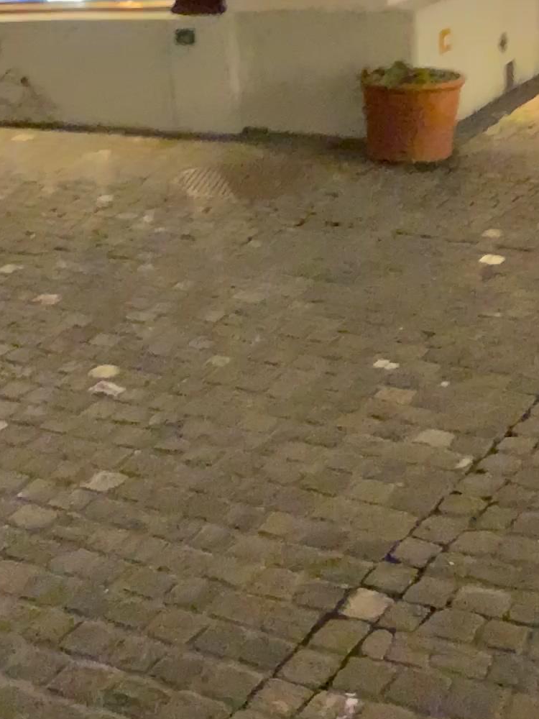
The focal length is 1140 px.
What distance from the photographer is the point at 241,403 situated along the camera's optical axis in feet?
10.3

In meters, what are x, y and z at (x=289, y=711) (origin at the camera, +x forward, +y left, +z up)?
(1.99, -0.04, -0.61)

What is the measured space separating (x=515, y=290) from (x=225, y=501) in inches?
62.7

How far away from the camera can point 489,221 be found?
178 inches

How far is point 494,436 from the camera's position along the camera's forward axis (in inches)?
114

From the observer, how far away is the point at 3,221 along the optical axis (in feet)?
15.6

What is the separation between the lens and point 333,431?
2968 millimetres

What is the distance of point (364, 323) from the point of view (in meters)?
3.63

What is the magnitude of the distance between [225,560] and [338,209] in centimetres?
253

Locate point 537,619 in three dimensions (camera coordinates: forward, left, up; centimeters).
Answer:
(217, -51, -49)

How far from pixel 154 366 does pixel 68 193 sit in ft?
6.16

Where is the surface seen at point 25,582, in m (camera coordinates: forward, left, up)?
(2.39, 0.50, -0.46)

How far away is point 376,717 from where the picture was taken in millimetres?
1951

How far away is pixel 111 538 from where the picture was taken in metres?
2.53

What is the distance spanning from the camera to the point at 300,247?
4.32 metres
